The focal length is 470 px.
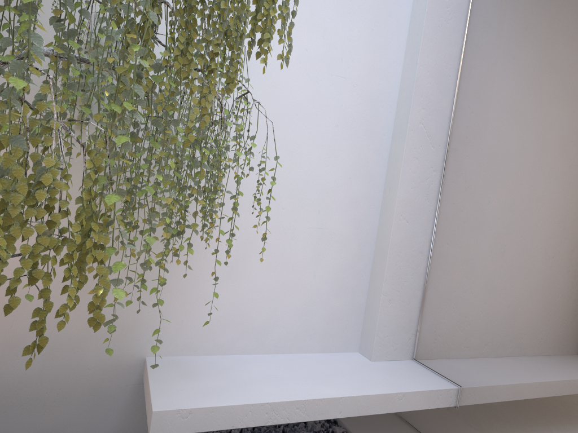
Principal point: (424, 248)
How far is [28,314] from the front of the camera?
2095mm

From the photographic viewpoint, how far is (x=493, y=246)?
8.10 ft

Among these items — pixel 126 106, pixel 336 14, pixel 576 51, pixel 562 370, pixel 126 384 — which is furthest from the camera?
pixel 336 14

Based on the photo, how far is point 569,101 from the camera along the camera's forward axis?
7.04ft

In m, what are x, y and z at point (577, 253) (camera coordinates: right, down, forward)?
(0.66, 0.02, 2.01)

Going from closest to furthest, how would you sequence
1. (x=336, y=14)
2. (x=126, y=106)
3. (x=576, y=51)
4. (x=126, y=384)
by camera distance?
(x=126, y=106), (x=576, y=51), (x=126, y=384), (x=336, y=14)

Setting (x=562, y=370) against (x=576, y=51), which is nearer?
(x=562, y=370)

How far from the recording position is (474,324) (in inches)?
99.1

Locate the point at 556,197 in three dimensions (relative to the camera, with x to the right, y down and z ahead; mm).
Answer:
(602, -233, 2143)

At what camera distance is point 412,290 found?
2.92m

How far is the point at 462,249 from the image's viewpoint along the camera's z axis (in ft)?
8.80

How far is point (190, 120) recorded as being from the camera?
4.49 feet

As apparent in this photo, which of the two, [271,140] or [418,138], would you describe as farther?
[418,138]

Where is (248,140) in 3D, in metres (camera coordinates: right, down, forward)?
(-0.93, -0.57, 2.50)

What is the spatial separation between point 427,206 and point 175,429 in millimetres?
1740

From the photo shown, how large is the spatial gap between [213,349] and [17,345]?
0.81m

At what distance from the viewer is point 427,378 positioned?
2.65m

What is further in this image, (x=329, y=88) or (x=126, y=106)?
(x=329, y=88)

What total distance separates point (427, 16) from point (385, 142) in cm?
76

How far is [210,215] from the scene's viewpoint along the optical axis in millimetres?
1726

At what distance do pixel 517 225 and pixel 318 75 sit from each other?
140cm

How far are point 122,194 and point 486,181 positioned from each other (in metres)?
1.73

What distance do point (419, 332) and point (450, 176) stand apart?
98 cm
